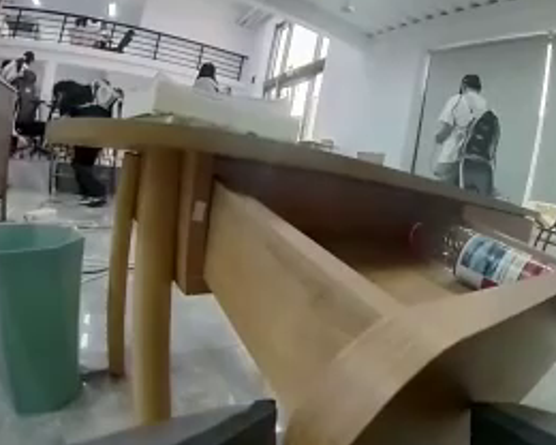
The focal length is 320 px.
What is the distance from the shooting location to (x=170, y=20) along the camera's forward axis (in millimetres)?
8246

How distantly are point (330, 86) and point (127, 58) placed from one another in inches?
235.15

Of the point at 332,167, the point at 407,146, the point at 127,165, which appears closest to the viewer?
the point at 332,167

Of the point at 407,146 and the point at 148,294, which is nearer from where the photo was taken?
the point at 148,294

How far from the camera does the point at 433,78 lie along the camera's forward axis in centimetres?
392.5

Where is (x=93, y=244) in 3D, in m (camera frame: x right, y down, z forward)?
(-0.918, 0.098, 1.586)

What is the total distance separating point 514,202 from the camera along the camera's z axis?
2863 millimetres

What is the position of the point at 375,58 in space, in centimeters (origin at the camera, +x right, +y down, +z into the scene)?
(141.9, -264.0, 472.1)

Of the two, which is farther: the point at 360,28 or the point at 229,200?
the point at 360,28

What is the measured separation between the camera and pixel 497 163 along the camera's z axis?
120.82 inches

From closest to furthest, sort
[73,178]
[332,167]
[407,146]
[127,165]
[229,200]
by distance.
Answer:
[229,200], [332,167], [127,165], [73,178], [407,146]

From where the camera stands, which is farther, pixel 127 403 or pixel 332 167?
pixel 127 403

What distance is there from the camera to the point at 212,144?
232 mm

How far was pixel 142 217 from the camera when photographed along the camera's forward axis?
0.288 m

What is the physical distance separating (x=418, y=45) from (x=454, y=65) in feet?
2.142

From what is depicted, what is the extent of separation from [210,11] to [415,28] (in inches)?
259.80

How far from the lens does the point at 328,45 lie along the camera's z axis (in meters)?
5.776

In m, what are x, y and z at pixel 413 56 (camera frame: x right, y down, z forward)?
(1.794, -2.411, 4.061)

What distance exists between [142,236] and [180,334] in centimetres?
67.2

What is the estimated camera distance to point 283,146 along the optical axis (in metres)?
0.247

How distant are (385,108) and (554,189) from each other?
272.6cm

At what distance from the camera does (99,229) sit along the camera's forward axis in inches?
75.93

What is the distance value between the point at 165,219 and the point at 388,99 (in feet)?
16.032
